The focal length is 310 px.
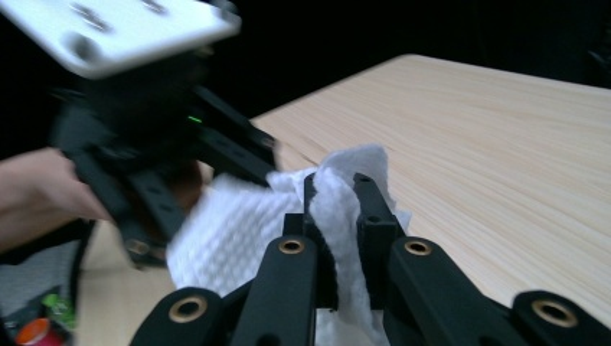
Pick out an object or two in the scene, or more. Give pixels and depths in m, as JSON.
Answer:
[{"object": "white wipe", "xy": [238, 232], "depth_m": 0.095}]

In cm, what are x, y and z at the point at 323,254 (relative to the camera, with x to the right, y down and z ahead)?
(0.5, 2.1, 7.9)

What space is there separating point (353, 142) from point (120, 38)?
1.026 feet

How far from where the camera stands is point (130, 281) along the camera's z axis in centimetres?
28.0

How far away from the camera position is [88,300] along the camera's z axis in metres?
0.273

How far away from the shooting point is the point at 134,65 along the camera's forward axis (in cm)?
11.2

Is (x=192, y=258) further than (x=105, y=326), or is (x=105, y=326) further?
(x=105, y=326)

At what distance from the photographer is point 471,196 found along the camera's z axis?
280mm

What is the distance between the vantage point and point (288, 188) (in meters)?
0.105

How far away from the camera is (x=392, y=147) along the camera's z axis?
36.6cm

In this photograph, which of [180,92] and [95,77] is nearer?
[95,77]

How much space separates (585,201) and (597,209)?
1.1 cm

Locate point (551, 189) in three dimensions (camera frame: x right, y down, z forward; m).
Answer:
(0.211, 0.014, 0.266)

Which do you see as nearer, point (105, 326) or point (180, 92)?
point (180, 92)

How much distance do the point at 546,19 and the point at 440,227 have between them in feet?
4.610

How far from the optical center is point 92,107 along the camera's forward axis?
5.15 inches

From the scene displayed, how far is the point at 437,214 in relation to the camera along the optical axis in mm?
272

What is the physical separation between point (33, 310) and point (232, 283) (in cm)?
141.6
